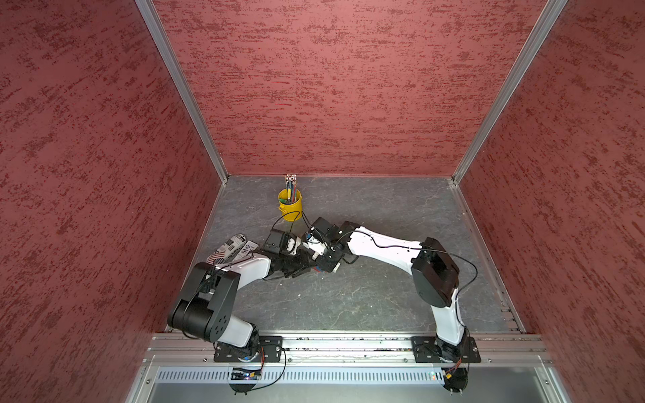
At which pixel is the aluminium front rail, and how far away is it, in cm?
(302, 351), 76.8 cm
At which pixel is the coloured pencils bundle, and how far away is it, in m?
(291, 184), 0.977 m
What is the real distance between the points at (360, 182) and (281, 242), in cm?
59.1
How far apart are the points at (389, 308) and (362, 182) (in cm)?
59.8
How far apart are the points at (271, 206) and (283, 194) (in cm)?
12.5
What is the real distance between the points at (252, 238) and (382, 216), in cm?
56.9
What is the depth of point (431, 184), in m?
1.211
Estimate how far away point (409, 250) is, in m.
0.532
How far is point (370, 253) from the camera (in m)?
0.599
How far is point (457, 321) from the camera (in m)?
0.600
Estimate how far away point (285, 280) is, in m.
0.897
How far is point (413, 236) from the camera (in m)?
1.029
